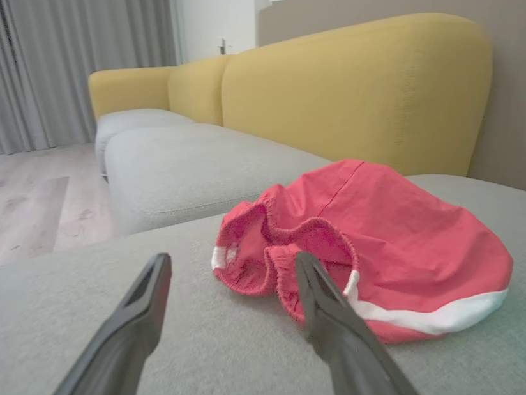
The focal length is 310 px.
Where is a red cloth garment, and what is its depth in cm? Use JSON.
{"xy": [413, 257], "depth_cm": 26.8}
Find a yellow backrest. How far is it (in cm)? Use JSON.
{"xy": [366, 91], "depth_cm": 74.9}
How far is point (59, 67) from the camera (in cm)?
297.6
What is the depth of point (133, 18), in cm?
306.2
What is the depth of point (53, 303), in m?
0.278
